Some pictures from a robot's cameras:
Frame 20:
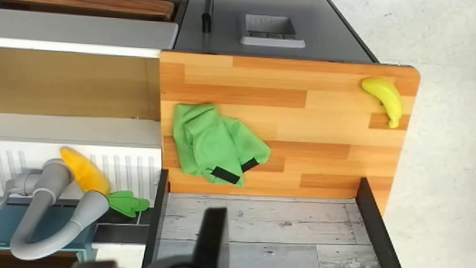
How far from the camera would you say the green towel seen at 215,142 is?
0.714 m

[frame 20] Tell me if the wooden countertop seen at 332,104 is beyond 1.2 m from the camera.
no

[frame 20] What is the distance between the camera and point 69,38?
0.745 m

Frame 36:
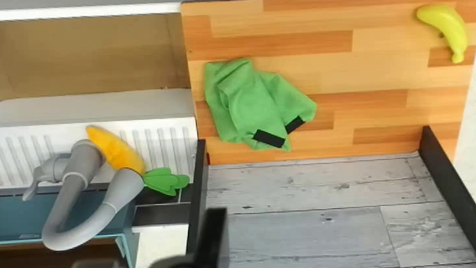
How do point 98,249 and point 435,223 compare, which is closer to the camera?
point 435,223

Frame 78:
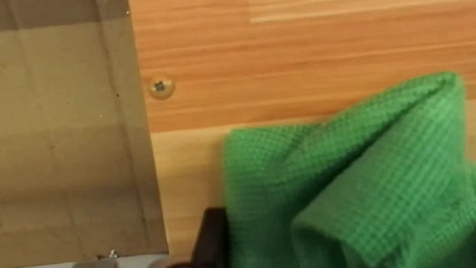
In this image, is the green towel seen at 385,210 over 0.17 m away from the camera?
no

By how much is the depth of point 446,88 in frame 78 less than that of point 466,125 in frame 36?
1.152 m

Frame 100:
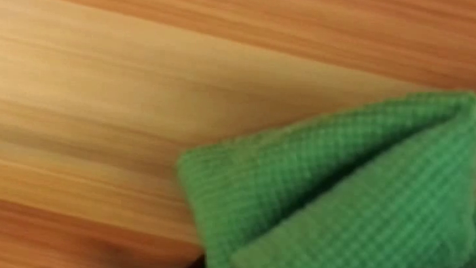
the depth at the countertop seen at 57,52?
0.125 m

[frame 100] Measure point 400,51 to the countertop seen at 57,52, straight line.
0.082 m

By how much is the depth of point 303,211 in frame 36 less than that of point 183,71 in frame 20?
0.112 m

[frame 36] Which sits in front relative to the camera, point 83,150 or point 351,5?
point 351,5

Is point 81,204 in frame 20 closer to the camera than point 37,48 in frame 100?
no

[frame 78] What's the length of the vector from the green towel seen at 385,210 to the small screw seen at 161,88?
0.076 m

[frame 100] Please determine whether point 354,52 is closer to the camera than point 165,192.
yes

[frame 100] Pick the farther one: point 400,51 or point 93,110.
point 93,110

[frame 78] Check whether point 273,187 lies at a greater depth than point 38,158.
no

